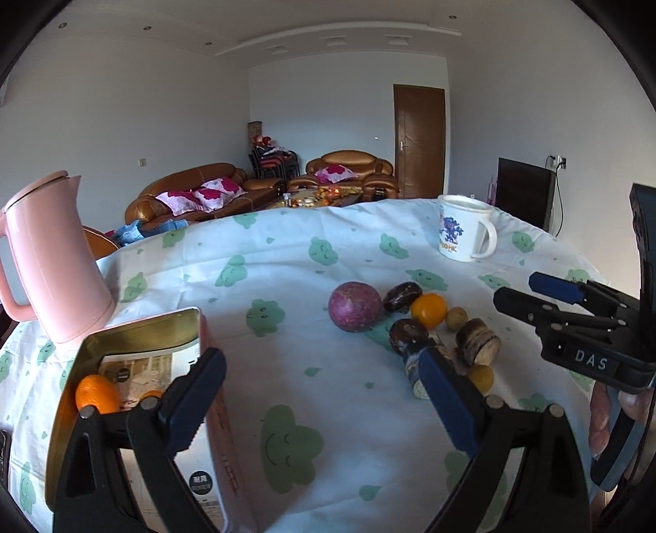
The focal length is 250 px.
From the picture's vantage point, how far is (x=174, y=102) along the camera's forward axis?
2173 mm

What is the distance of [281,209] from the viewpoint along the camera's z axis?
427 mm

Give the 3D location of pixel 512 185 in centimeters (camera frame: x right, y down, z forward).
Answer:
(136.7, -67.7, 130.4)

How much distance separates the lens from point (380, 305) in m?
0.232

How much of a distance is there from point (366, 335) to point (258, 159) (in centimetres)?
418.2

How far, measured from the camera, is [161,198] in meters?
2.025

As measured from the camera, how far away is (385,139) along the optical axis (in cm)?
359.9

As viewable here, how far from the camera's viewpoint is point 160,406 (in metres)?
0.062

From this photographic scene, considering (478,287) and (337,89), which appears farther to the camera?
(337,89)

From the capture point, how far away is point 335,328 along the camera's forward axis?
252 mm

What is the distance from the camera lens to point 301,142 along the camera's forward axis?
3903 millimetres

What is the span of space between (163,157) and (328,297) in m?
3.150

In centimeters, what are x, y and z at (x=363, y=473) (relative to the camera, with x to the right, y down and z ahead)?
(2.7, 12.4, 12.4)

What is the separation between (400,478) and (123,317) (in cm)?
37.3

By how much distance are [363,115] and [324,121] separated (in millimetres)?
669

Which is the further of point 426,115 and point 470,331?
point 426,115

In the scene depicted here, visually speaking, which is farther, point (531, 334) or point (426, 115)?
point (426, 115)

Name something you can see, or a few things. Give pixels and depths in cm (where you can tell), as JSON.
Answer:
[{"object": "white printed mug", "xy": [461, 234], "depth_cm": 34.8}, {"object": "purple round fruit", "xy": [354, 305], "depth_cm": 22.2}, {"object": "pink tin", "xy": [144, 331], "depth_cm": 20.4}, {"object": "pink kettle", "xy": [48, 262]}]
